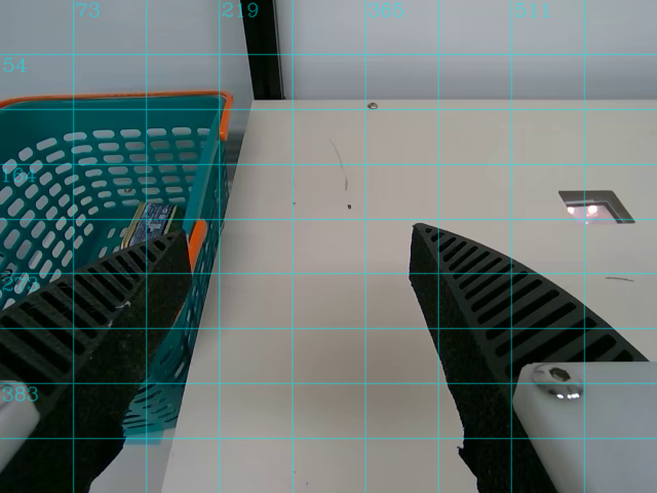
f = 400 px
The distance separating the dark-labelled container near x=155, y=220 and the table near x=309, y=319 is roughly 29.6cm.
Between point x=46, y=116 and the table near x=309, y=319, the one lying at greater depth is point x=46, y=116.
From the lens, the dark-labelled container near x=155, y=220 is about 52.4cm away.
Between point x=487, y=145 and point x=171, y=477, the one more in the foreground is point x=171, y=477.
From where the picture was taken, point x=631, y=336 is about 32.8cm away.
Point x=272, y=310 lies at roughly 34.6cm from the camera.
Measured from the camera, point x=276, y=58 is 54.4cm away.
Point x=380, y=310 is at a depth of 34.5cm.
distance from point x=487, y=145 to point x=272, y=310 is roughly 34.4cm
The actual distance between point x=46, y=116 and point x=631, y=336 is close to 65.4cm.
